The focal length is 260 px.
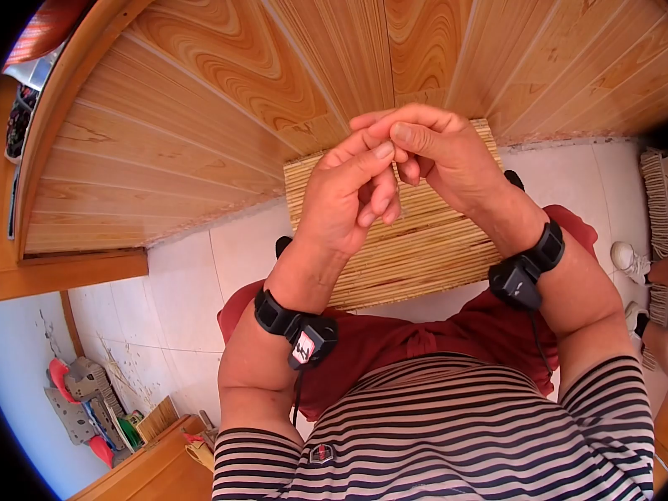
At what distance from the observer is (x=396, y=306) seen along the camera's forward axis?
72.0 centimetres

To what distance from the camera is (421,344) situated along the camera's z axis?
1.261 ft

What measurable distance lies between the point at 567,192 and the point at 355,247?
83.7 cm

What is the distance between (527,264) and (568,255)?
1.98 inches

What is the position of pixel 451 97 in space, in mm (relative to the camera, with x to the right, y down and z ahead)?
(189, -252, 334)

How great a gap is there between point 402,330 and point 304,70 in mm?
427

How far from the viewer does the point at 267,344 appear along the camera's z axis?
25.7 centimetres

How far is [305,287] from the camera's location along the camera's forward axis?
234 millimetres

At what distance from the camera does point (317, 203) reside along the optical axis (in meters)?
0.20

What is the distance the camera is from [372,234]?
47.7 cm

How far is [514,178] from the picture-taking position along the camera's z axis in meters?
0.59

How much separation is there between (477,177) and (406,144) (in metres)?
0.06

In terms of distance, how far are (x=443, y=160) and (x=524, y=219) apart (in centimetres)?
9.3

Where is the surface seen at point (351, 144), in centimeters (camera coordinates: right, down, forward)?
(1.3, -8.9, 20.3)

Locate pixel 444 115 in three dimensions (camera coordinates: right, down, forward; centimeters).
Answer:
(8.7, -10.9, 17.3)

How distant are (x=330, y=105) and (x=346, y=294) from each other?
345mm

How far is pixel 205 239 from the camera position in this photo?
3.020 feet

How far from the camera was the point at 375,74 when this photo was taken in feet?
0.87
